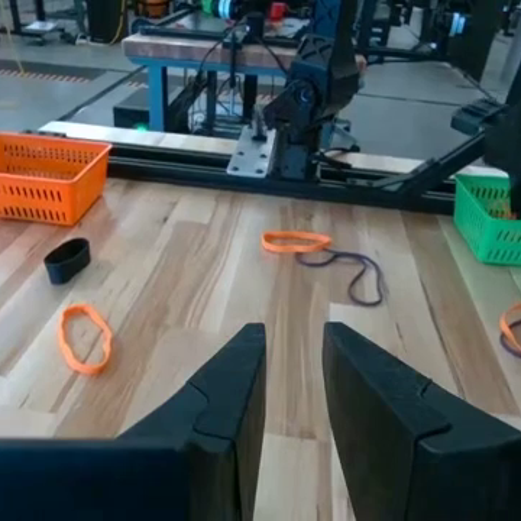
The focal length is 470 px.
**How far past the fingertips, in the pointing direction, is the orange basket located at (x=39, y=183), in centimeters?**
35.9 cm.

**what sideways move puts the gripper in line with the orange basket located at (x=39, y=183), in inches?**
Approximately 8.8 in to the left.

